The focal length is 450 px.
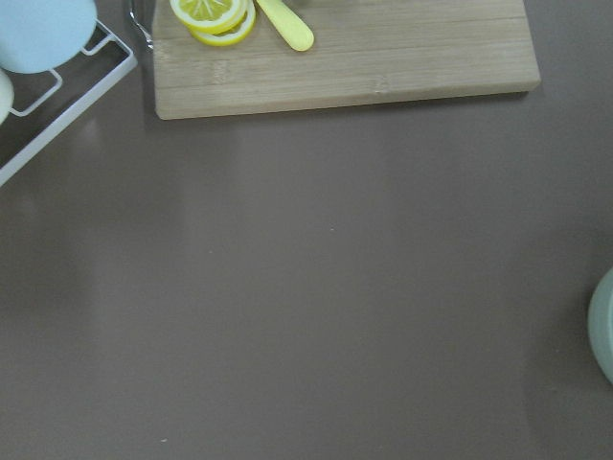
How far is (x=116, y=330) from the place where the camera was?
0.338 metres

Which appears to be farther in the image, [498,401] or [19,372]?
[498,401]

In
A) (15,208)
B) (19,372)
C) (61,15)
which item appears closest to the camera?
(61,15)

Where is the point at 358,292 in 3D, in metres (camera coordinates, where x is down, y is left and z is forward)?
(0.048, -0.042, 0.358)

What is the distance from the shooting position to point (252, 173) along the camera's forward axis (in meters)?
0.369

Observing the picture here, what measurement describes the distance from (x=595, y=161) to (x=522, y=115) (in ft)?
0.251

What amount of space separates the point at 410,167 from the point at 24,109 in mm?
320

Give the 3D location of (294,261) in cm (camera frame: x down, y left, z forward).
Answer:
(2.3, 1.0, 35.8)

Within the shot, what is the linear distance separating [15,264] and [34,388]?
9.5cm

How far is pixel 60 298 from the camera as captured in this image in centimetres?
33.9

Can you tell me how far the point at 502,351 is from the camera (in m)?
0.359

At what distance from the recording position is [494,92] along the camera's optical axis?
39.5 centimetres

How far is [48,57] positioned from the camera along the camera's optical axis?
0.916 feet

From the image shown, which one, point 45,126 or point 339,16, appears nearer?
point 45,126

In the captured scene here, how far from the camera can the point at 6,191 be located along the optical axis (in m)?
0.350

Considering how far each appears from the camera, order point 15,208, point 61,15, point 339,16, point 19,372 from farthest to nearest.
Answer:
point 339,16 → point 15,208 → point 19,372 → point 61,15

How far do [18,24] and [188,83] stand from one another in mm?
128

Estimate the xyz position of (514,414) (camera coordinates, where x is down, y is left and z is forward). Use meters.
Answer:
(0.143, -0.164, 0.350)

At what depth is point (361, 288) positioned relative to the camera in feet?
1.176

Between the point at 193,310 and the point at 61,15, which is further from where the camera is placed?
the point at 193,310

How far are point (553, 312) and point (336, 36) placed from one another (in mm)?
294

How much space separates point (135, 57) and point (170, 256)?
174mm

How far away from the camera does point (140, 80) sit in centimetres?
37.6
